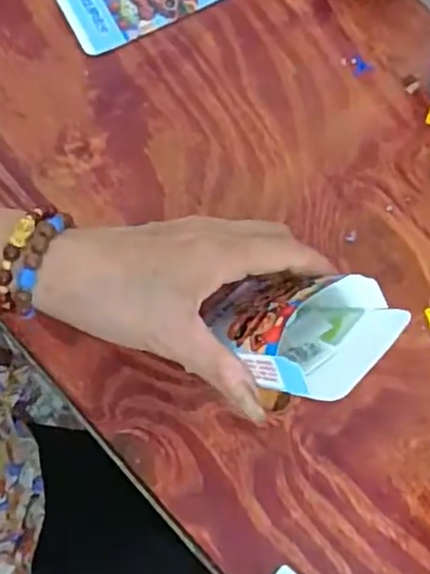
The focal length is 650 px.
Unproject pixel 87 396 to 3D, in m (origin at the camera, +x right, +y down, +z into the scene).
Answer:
(-0.080, 0.068, 0.409)

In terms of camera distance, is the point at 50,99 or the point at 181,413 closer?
the point at 181,413

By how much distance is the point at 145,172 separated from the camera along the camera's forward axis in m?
0.443

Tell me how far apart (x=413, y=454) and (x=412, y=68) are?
0.267 metres

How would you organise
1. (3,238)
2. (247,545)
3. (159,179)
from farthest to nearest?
(159,179), (247,545), (3,238)

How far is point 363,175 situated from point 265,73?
0.339 ft

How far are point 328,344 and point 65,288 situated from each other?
0.429 ft

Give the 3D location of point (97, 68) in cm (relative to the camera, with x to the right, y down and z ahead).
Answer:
(-8.4, -15.6, 46.3)

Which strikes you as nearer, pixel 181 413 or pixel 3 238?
pixel 3 238

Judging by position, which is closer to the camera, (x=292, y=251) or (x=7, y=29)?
(x=292, y=251)

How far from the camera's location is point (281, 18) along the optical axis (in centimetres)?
46.6

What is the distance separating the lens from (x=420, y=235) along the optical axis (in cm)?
43.0

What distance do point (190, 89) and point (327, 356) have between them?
0.776 ft

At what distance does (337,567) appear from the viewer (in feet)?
1.264

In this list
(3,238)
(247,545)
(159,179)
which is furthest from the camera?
(159,179)

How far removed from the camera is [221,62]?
0.463m

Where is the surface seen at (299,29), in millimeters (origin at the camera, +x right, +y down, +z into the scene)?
(61, -186, 463)

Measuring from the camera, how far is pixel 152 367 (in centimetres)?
41.2

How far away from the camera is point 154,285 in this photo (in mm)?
311

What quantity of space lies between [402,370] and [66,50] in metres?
0.322

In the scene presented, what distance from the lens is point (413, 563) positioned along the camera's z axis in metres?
0.386

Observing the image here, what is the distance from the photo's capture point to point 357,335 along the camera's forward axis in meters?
0.317

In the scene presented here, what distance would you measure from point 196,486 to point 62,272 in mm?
165
